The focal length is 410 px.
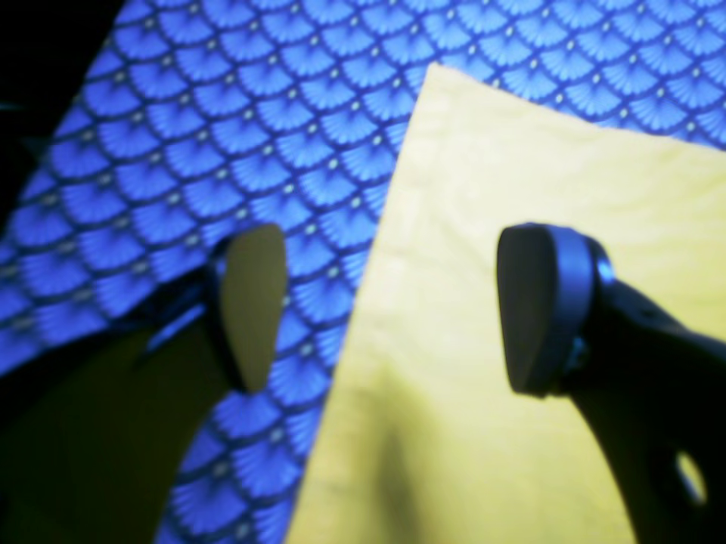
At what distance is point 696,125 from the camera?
0.735 feet

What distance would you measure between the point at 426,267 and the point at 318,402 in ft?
0.275

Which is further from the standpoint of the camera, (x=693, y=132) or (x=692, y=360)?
(x=693, y=132)

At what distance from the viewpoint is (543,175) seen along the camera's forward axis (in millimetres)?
218

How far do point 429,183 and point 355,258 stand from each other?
0.187 feet

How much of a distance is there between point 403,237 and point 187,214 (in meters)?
0.113

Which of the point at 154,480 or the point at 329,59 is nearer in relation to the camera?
the point at 154,480

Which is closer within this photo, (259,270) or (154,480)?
(154,480)

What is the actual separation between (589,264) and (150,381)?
0.080 meters

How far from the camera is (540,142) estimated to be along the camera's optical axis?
0.223 m

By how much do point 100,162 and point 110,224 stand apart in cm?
3.6

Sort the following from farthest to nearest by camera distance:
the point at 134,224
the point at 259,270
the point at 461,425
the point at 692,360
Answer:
the point at 134,224 → the point at 461,425 → the point at 259,270 → the point at 692,360

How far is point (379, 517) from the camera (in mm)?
179

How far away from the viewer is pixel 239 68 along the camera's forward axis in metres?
0.239

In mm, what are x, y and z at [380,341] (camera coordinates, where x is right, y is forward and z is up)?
(9, 199, -34)

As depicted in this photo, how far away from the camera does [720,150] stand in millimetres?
219

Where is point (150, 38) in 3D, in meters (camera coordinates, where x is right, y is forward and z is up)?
(-0.121, 0.245, 0.134)

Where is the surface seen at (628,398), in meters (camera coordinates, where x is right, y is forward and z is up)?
(0.047, 0.068, -0.022)

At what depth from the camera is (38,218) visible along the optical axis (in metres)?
0.222

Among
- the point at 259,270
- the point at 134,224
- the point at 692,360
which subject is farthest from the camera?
the point at 134,224

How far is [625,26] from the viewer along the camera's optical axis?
243 mm

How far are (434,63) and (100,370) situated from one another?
9.22 inches

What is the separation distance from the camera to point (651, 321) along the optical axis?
0.066m
